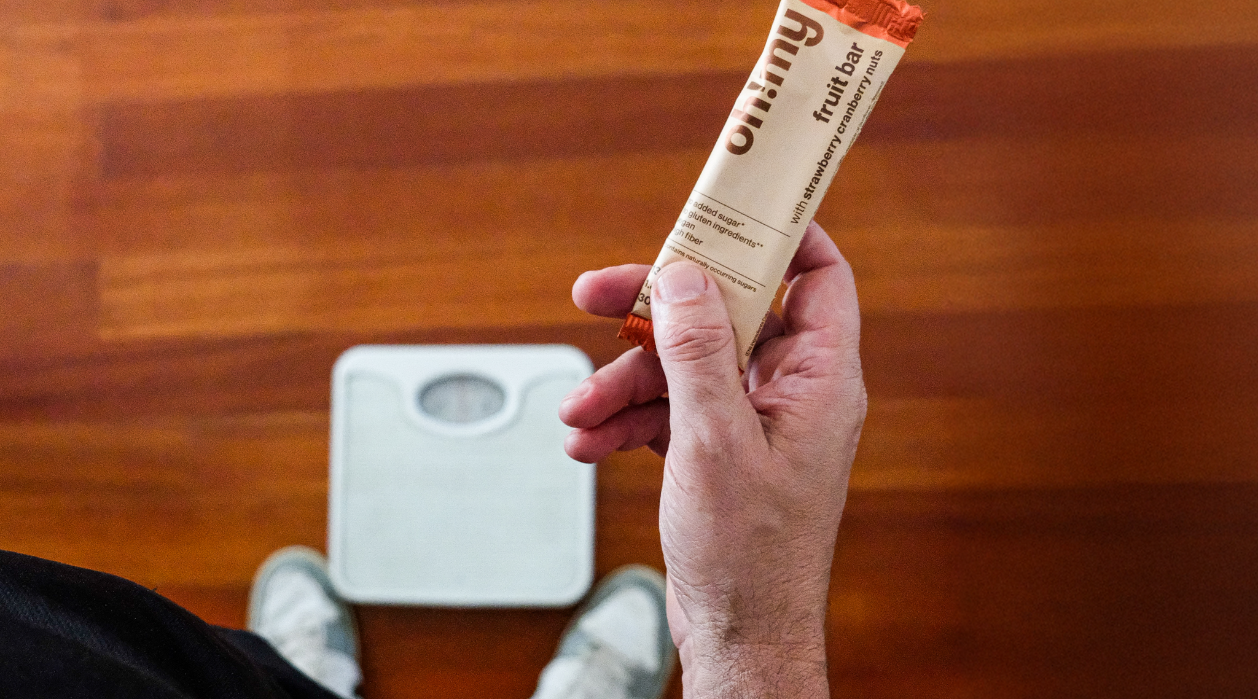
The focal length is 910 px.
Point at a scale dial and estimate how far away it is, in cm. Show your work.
Pixel: (462, 398)
Edge pixels: (419, 400), (506, 397)
Size in the image = √((506 − 419)² + (400 − 397)²) = 87 px
Real size ≈ 8.9 cm
Depth = focal length × real size / size in the image = 910 × 8.9 / 87 = 93.1 cm
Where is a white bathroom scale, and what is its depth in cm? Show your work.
Pixel: (457, 478)
Edge pixels: (384, 347), (530, 604)
Size in the image = √((530 − 384)² + (604 − 347)²) = 296 px
Real size ≈ 29.7 cm
Depth = focal length × real size / size in the image = 910 × 29.7 / 296 = 91.3 cm
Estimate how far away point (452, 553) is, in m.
0.910
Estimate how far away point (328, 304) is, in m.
0.959
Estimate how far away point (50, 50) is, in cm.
101.9
